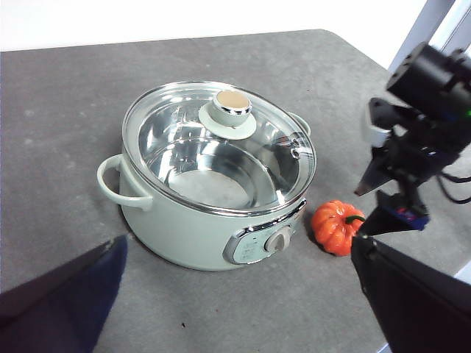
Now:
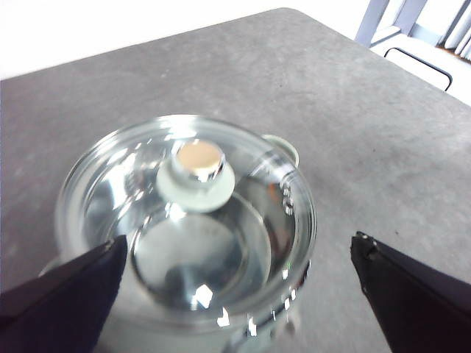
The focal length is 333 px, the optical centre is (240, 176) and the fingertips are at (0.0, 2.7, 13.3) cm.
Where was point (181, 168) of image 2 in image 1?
[219, 105]
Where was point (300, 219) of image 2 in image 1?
[303, 167]
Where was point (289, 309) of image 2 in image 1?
[281, 226]
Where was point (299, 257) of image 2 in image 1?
[296, 191]
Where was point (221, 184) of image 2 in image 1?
[244, 124]
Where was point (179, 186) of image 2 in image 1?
[214, 120]
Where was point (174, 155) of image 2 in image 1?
[216, 97]
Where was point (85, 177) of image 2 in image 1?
[148, 105]
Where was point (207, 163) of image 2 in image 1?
[237, 105]
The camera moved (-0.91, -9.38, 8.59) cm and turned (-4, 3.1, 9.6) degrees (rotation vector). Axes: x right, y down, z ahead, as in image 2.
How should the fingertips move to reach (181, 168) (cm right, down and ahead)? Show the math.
Same point in image 1: (219, 105)
Lens distortion: small
Corrected for the turn = (219, 105) rotated by (4, -3.1, -9.6) degrees = (187, 86)
Disparity in y = 86 - 168 = -82 px
Pixels from centre = 86 - 176 = -90 px
Depth = (focal length * move down - pixels from centre * move ahead) / disparity = (333 * (-9.38) - (-90) * 8.59) / (-82) = (-3123.54 - (-773.1)) / (-82) = -2350.44 / (-82) = 28.7 cm
Right of the camera = (x - centre x) * depth / focal length = (181 - 240) * 28.7 / 333 = -5.1 cm
Down from the camera = (y - centre y) * depth / focal length = (168 - 176) * 28.7 / 333 = -0.7 cm
From the fingertips = (right, down, depth) - fingertips = (-5.1, -0.7, 28.7) - (0.0, 2.7, 13.3) = (-5.1, -3.4, 15.4) cm
Between the fingers? no
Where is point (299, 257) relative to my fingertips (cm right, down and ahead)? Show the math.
Same point in image 1: (296, 191)
Lens distortion: small
Corrected for the turn = (296, 191) rotated by (4, -3.1, -9.6) degrees = (277, 160)
Disparity in y = 160 - 257 = -97 px
Pixels from centre = 160 - 176 = -16 px
Depth = (focal length * move down - pixels from centre * move ahead) / disparity = (333 * (-9.38) - (-16) * 8.59) / (-97) = (-3123.54 - (-137.44)) / (-97) = -2986.1 / (-97) = 30.8 cm
Right of the camera: about 5.3 cm
Down from the camera: about 7.4 cm
From the fingertips = (right, down, depth) - fingertips = (5.3, 7.4, 30.8) - (0.0, 2.7, 13.3) = (5.3, 4.7, 17.5) cm
Between the fingers? no
